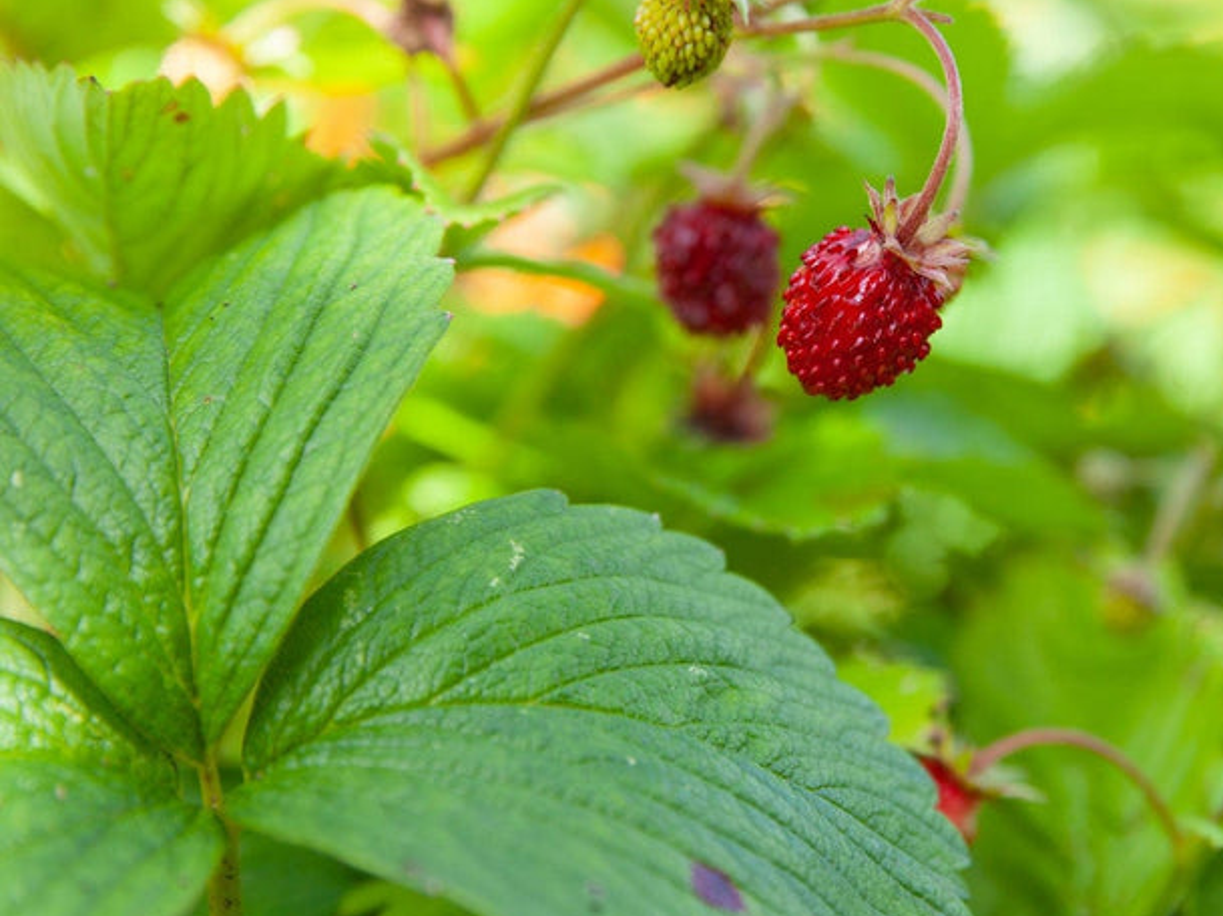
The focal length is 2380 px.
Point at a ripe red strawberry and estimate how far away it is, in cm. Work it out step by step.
Position in the image: (866, 304)
Edges: (800, 382), (926, 230)
Size in the image = sqrt((926 - 800)**2 + (382 - 230)**2) = 197 px
Actual size ~ 1.5 cm
Depth = focal length * actual size / size in the image = 2380 * 1.5 / 197 = 18.1 cm
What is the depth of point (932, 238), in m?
0.180
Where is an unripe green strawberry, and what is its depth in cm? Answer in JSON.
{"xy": [683, 31], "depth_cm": 17.4}
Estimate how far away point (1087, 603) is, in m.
0.236
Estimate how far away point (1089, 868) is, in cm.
21.5
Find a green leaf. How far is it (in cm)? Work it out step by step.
Position in the image: (603, 758)
Edges: (290, 637), (958, 890)
Size in the image = sqrt((958 - 290)**2 + (890 - 637)**2) = 714 px
Actual size ~ 4.9 cm
Depth = focal length * actual size / size in the image = 2380 * 4.9 / 714 = 16.3 cm
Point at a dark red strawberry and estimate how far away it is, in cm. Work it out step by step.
Position in the image: (717, 264)
Edges: (695, 199), (740, 332)
Size in the image = sqrt((740 - 695)**2 + (332 - 199)**2) = 140 px
Actual size ~ 1.2 cm
Depth = focal length * actual size / size in the image = 2380 * 1.2 / 140 = 20.4 cm
